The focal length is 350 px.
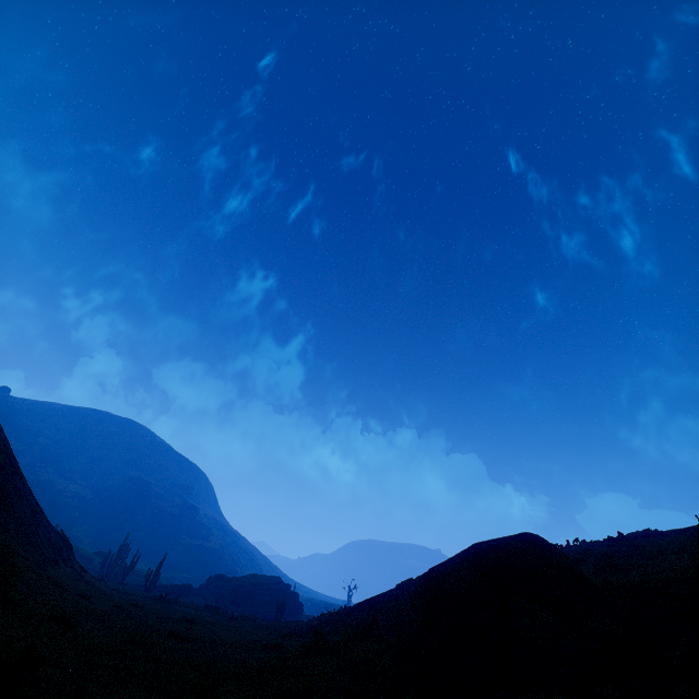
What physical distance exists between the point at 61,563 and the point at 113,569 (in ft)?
120

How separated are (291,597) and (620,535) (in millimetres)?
50118

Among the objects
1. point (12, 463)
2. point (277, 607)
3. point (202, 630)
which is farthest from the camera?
point (277, 607)

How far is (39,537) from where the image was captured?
56.5 feet

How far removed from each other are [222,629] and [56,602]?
9.63m

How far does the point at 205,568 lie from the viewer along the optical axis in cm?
7550

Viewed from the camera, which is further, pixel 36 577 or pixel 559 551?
pixel 36 577

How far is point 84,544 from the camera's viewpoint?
6744 cm

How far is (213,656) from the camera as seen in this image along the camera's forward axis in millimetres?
7926

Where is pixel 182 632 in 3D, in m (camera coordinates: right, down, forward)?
(-5.28, 8.98, 11.08)

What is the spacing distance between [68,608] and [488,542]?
10.1m

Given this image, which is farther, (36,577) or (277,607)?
(277,607)

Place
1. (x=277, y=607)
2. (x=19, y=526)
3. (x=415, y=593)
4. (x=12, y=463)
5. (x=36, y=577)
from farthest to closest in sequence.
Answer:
1. (x=277, y=607)
2. (x=12, y=463)
3. (x=19, y=526)
4. (x=36, y=577)
5. (x=415, y=593)

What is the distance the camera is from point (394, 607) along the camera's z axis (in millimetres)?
11227

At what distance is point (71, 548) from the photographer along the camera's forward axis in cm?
2456

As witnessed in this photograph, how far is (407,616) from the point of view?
10.1 metres

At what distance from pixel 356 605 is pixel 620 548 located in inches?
405

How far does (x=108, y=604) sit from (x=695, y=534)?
22382mm

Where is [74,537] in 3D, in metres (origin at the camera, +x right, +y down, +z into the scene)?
(-53.35, 36.59, 67.88)

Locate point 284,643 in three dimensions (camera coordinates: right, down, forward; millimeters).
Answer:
(-2045, 9264, 11000)

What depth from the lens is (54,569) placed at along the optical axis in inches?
595

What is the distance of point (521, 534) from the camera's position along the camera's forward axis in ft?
25.1

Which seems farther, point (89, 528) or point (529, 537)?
point (89, 528)
